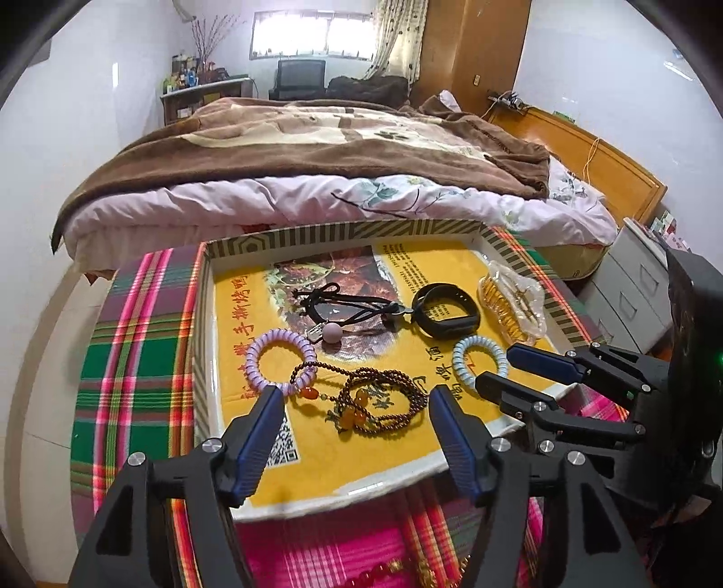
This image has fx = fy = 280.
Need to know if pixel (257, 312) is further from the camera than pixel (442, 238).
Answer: No
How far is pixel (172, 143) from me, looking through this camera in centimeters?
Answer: 52 cm.
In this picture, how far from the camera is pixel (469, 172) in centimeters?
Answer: About 77 cm from the camera.
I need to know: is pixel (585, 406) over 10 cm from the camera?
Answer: Yes
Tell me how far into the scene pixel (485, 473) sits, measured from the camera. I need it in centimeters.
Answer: 7 cm or so.
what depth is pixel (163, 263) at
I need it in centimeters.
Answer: Pixel (163, 263) sits about 25 cm away.
